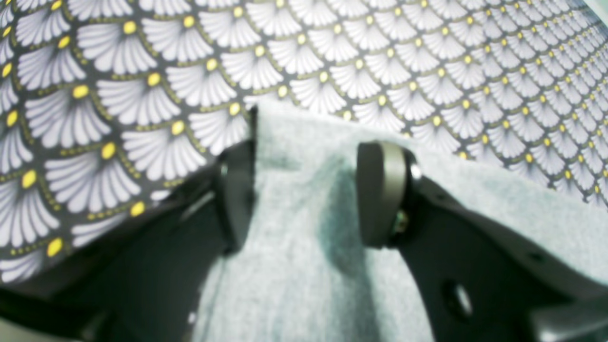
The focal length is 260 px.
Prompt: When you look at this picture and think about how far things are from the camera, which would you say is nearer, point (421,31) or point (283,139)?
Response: That's point (283,139).

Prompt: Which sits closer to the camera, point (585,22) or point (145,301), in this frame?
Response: Point (145,301) is closer.

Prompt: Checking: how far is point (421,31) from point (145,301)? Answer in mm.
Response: I'd say 217 mm.

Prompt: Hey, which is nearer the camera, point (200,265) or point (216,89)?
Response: That's point (200,265).

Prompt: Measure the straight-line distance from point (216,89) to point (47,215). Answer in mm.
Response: My estimate is 84 mm.

